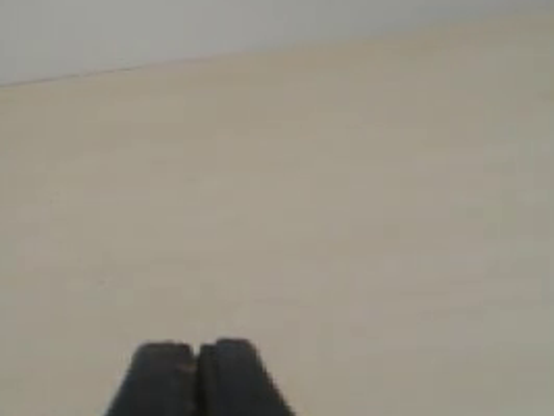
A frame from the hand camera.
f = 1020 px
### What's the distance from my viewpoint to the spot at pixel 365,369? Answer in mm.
I'd say 426 mm.

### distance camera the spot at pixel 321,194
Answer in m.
Estimated at 0.540 m.

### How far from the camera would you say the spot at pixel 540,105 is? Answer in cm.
60.4 cm, roughly.

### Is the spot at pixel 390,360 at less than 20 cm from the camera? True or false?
false

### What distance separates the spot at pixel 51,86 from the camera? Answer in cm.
Estimated at 68.1 cm.

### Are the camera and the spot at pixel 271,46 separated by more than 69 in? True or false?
false

